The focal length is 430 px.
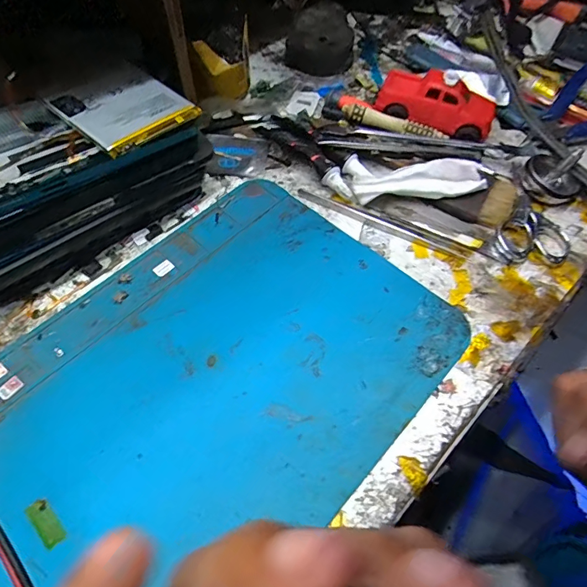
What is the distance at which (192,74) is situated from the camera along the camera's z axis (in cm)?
34.1

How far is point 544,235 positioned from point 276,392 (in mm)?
223

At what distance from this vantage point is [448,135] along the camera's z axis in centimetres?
34.4

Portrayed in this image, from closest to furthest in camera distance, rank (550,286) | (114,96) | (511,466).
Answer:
1. (114,96)
2. (550,286)
3. (511,466)

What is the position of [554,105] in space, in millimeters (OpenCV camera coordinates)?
(227, -164, 371)

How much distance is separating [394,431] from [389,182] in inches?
6.83

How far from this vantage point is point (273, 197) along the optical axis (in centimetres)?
32.2

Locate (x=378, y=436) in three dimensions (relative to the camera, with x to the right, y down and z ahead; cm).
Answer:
(4.6, 7.8, 23.2)

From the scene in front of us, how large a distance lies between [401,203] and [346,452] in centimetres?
18.3

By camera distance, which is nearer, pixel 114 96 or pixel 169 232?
pixel 114 96

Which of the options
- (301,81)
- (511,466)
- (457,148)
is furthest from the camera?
(511,466)

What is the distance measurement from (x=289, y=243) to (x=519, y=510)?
42.5 centimetres

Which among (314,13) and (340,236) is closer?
(340,236)

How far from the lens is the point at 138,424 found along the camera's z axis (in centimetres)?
23.4

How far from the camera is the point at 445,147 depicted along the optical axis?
0.335m

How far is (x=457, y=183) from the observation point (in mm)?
310

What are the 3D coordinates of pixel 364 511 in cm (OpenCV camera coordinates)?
(3.6, 10.9, 21.4)

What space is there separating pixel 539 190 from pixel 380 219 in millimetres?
121

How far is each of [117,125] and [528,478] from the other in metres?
0.549

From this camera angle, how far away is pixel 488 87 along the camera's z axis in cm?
37.7

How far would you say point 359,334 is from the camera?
266 millimetres

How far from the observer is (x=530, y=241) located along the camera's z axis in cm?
30.3

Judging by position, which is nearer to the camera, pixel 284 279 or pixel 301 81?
pixel 284 279
